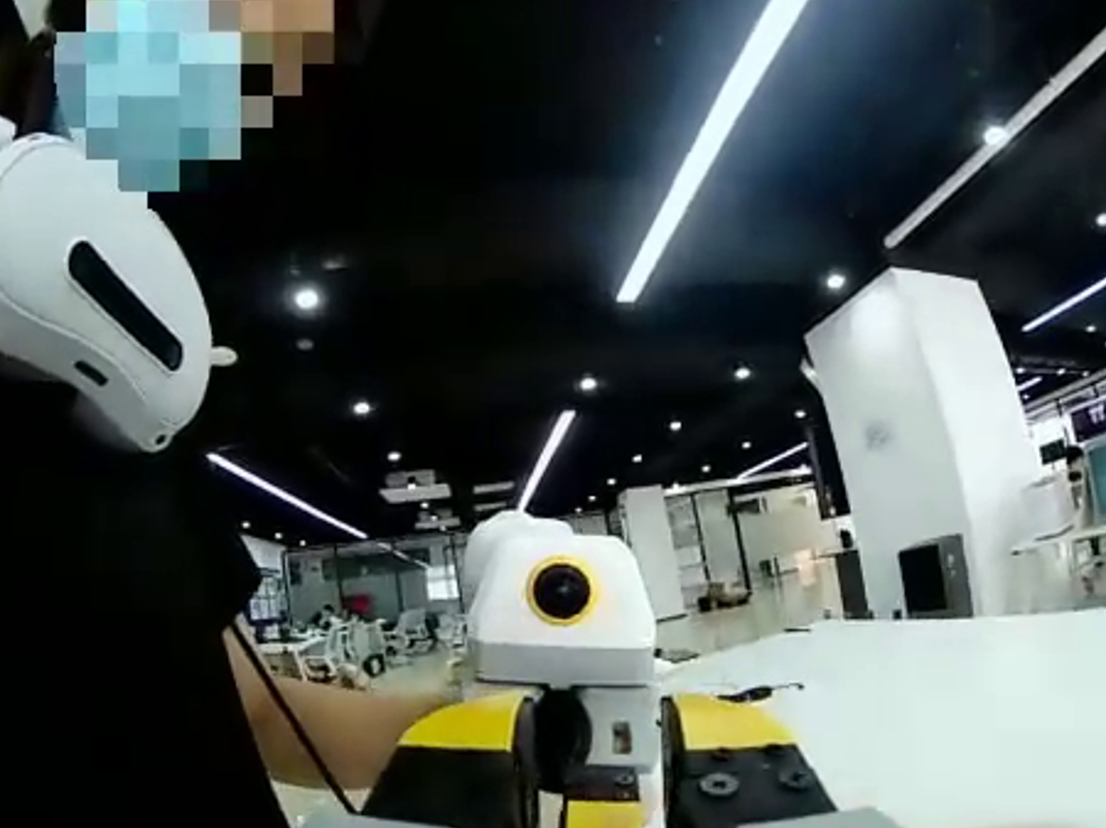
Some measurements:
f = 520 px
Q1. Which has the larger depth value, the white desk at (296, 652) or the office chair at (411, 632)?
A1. the office chair

